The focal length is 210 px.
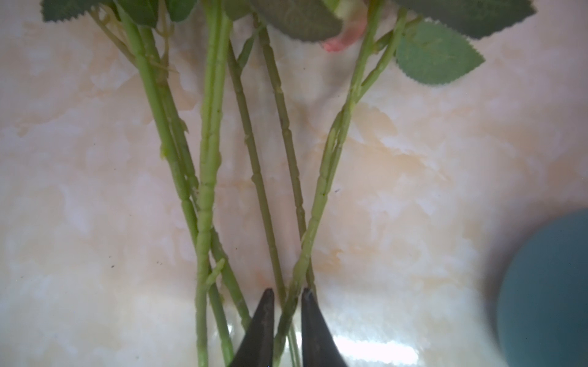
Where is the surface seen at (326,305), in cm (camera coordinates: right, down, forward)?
(2.1, 6.0, 10.8)

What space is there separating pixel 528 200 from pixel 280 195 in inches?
4.94

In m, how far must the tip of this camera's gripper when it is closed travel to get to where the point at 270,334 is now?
0.024

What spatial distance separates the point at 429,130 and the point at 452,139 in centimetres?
1.2

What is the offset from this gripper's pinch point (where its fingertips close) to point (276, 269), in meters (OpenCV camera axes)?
(-0.004, -0.009, 0.013)

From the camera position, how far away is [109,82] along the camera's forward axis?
0.364ft

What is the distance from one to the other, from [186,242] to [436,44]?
15.7 centimetres

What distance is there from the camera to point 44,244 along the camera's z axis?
0.371ft

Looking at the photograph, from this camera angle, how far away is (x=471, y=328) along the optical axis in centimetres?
10.5

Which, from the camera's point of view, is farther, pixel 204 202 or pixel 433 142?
pixel 433 142

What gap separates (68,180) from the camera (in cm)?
11.2

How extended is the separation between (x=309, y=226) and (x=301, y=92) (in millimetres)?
65

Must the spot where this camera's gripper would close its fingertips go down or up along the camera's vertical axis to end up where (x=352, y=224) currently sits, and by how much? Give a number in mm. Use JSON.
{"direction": "up", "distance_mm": 31}

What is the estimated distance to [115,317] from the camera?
11.2cm

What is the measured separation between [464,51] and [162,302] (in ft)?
0.642

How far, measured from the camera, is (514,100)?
0.104 meters

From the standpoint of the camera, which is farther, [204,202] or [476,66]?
[476,66]

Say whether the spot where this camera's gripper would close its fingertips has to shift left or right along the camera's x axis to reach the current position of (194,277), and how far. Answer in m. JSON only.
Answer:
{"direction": "left", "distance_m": 0.048}

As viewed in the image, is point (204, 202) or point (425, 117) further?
point (425, 117)

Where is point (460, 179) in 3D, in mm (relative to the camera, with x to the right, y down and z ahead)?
(89, -2, 105)

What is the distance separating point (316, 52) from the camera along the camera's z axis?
107 mm

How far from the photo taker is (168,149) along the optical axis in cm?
8.4

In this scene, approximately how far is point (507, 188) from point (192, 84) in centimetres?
17.0

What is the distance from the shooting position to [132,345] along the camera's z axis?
0.112 metres

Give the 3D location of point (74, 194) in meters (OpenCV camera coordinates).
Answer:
(-0.116, 0.006, 0.112)
